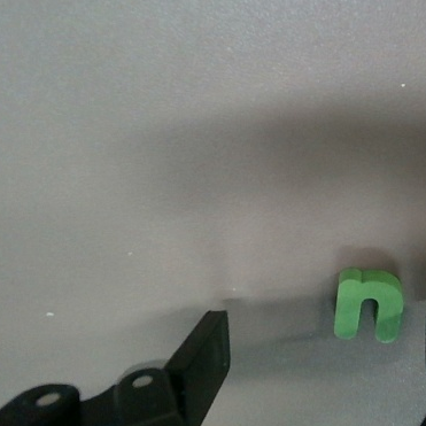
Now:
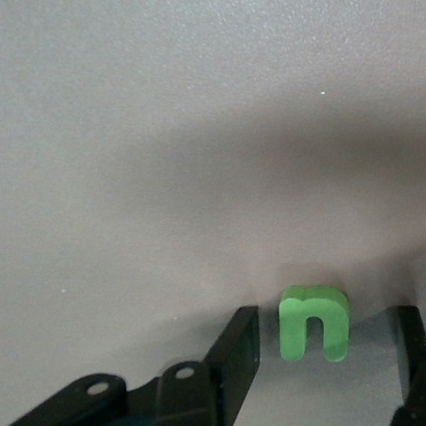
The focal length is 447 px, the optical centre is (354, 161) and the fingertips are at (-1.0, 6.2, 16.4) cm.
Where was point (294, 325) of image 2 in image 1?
[350, 305]
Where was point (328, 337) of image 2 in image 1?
[382, 318]
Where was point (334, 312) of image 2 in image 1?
[391, 296]
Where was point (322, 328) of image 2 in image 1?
[374, 310]
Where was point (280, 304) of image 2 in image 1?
[339, 285]
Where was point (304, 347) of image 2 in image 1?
[357, 327]
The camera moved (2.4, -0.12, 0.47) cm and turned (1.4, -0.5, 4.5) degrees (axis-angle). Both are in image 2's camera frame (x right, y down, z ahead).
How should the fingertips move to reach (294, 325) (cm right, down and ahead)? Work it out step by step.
Match in image 1: (350, 305)
Lens distortion: small
Without the rotation = (350, 305) rotated by (-1.4, 0.5, -4.5) degrees = (366, 317)
Disparity in x = 366 − 294 = 72 px
Pixels from centre = 366 − 354 = 12 px
Depth = (focal length × move right − pixels from centre × move ahead) ÷ disparity = (447 × 2.4 − 12 × 0.47) ÷ 72 = (1072.8 − 5.64) ÷ 72 = 1067.16 ÷ 72 = 14.8 cm
Right of the camera = (x − centre x) × depth ÷ focal length = (294 − 354) × 14.8 ÷ 447 = -2.0 cm
Down from the camera = (y − centre y) × depth ÷ focal length = (325 − 161) × 14.8 ÷ 447 = 5.4 cm
Offset = (right, down, depth) − fingertips = (-2.0, 5.4, 14.8) − (-1.0, 6.2, 16.4) = (-1.0, -0.8, -1.6) cm
Would the fingertips close on that exact spot? yes
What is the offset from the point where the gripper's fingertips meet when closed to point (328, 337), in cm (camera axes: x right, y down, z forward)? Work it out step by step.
Match in image 1: (382, 318)
Lens distortion: small
Without the rotation = (382, 318) rotated by (-1.4, 0.5, -4.5) degrees = (399, 328)
Disparity in x = 399 − 328 = 71 px
Pixels from centre = 399 − 354 = 45 px
Depth = (focal length × move right − pixels from centre × move ahead) ÷ disparity = (447 × 2.4 − 45 × 0.47) ÷ 71 = (1072.8 − 21.15) ÷ 71 = 1051.65 ÷ 71 = 14.8 cm
Right of the camera = (x − centre x) × depth ÷ focal length = (328 − 354) × 14.8 ÷ 447 = -0.9 cm
Down from the camera = (y − centre y) × depth ÷ focal length = (337 − 161) × 14.8 ÷ 447 = 5.8 cm
Offset = (right, down, depth) − fingertips = (-0.9, 5.8, 14.8) − (-1.0, 6.2, 16.4) = (0.1, -0.4, -1.6) cm
Would the fingertips close on that exact spot? yes
